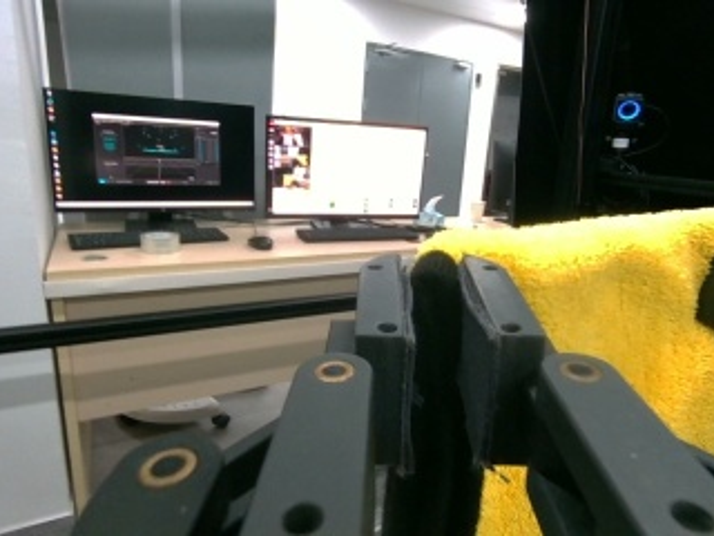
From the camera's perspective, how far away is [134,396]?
1350 mm

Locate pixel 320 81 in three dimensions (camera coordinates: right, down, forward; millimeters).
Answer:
(-337, -1737, 4530)

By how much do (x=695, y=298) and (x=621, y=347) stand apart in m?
0.03

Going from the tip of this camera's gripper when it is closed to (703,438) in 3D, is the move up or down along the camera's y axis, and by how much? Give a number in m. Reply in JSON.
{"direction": "down", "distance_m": 0.053}

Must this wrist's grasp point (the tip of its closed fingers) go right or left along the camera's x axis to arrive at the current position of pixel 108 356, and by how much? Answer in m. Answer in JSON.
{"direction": "left", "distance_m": 0.665}

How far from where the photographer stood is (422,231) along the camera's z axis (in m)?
1.85

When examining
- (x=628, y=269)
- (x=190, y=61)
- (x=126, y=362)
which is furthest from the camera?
(x=190, y=61)

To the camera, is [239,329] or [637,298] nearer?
[637,298]

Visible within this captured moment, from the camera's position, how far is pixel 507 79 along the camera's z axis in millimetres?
5543

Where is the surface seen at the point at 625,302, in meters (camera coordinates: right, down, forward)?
(0.089, 0.011, 0.155)

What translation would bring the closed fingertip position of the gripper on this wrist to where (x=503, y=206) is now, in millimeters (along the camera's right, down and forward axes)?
(739, -323, 2348)

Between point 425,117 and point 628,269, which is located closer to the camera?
point 628,269

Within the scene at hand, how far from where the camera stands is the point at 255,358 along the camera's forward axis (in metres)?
1.48

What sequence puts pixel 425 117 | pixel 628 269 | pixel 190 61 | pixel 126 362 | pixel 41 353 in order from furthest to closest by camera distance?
pixel 425 117 > pixel 190 61 > pixel 126 362 > pixel 41 353 > pixel 628 269

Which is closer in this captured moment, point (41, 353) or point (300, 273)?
point (41, 353)

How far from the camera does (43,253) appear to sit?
119.3 cm

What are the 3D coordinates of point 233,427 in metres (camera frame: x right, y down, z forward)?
(-0.459, 0.595, 1.825)

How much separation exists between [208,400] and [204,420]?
8.3cm

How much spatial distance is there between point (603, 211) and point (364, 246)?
29.91 inches

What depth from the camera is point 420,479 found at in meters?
0.10

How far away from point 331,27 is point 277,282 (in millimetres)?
3783

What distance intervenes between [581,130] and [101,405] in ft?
4.99

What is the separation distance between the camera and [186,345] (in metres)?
1.38

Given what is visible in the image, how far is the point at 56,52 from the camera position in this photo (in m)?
1.56

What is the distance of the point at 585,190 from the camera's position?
4.655ft

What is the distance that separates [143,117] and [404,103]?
3890 millimetres

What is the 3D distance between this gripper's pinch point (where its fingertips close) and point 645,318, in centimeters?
9.3
